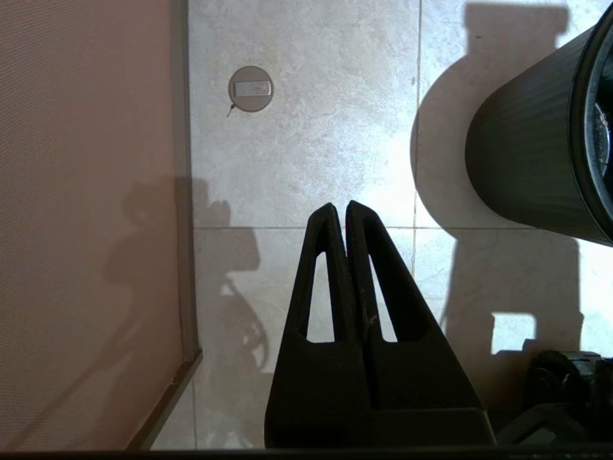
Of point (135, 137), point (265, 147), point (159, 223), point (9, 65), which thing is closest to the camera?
point (9, 65)

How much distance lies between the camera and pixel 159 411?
0.45 metres

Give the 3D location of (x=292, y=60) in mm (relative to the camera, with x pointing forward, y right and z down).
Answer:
(555, -19, -222)

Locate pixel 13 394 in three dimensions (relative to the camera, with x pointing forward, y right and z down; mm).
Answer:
(233, -166, 93)

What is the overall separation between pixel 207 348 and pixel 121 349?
9.24 inches

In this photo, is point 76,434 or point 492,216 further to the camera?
point 492,216

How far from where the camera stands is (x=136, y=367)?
401 millimetres

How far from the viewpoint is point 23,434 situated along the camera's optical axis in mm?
242

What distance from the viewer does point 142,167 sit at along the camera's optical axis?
0.41 meters

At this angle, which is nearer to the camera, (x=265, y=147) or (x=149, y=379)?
(x=149, y=379)

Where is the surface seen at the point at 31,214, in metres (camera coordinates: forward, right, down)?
(0.251, -0.166, -0.009)

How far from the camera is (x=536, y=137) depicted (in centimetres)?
37.2

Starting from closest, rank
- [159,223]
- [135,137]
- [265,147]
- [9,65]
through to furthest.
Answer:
[9,65]
[135,137]
[159,223]
[265,147]

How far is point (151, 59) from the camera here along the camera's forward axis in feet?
1.43

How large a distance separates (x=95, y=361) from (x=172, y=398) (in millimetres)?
178

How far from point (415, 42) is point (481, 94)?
11.3 centimetres

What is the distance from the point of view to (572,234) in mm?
408

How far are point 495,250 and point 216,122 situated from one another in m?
0.42

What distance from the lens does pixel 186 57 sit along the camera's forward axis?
1.769 feet

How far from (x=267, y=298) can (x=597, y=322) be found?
47.7cm

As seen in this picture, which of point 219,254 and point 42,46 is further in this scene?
point 219,254

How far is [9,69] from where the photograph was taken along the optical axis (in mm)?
234

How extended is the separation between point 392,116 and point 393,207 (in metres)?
0.12
